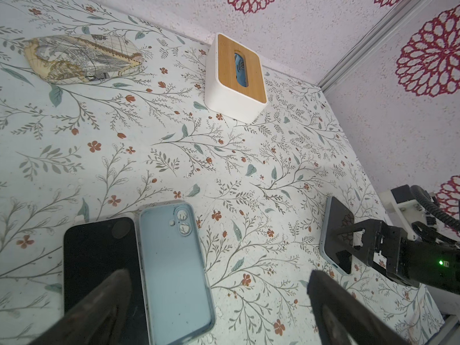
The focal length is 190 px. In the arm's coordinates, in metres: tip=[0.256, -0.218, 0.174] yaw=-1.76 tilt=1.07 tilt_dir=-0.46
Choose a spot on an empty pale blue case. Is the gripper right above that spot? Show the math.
Empty pale blue case: pixel (175, 268)
Spot straight below the gripper: (153, 290)
Offset right in the picture ≈ 0.022 m
Offset up in the picture ≈ 0.022 m
Picture right, in the arm's axes = (cos(yaw), sin(yaw)) = (cos(-1.76), sin(-1.76)) = (-0.188, -0.982)
Picture up, in the arm's axes = (-sin(yaw), cos(yaw)) = (0.982, -0.188)
Move = offset right · picture right + offset up · picture up = 0.022 · (-0.188, -0.982) + 0.022 · (0.982, -0.188) = (0.017, -0.026) m
New position = tip + move = (0.256, -0.218) + (0.017, -0.026) = (0.273, -0.244) m
Length of the move = √(0.017² + (-0.026)²) = 0.031 m
Lined up (within 0.02 m)? 0.031 ≥ 0.02, so no
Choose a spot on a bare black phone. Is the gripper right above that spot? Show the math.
Bare black phone: pixel (100, 260)
Spot straight below the gripper: (153, 290)
Offset right in the picture ≈ -0.061 m
Offset up in the picture ≈ 0.027 m
Picture right, in the arm's axes = (cos(yaw), sin(yaw)) = (cos(-1.76), sin(-1.76)) = (-0.188, -0.982)
Picture up, in the arm's axes = (-sin(yaw), cos(yaw)) = (0.982, -0.188)
Move = offset right · picture right + offset up · picture up = -0.061 · (-0.188, -0.982) + 0.027 · (0.982, -0.188) = (0.038, 0.055) m
New position = tip + move = (0.256, -0.218) + (0.038, 0.055) = (0.294, -0.163) m
Length of the move = √(0.038² + 0.055²) = 0.067 m
Lined up (within 0.02 m)? 0.067 ≥ 0.02, so no
